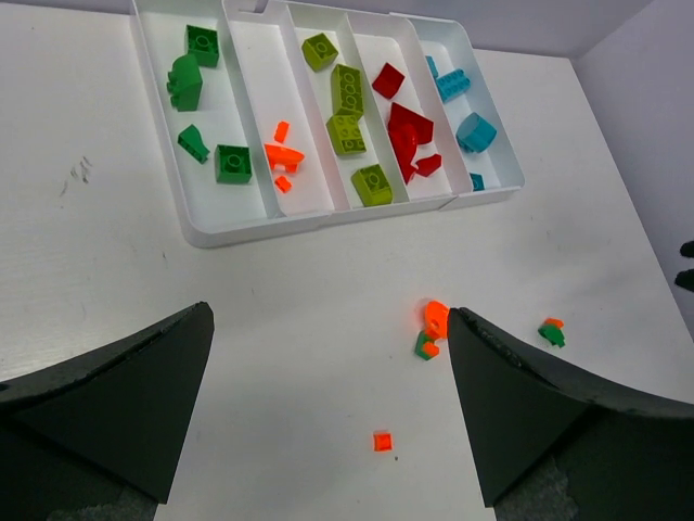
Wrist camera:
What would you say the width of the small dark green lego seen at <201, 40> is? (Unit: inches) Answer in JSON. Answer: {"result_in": 1.3}
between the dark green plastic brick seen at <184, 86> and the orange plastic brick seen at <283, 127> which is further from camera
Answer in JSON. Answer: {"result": "orange plastic brick"}
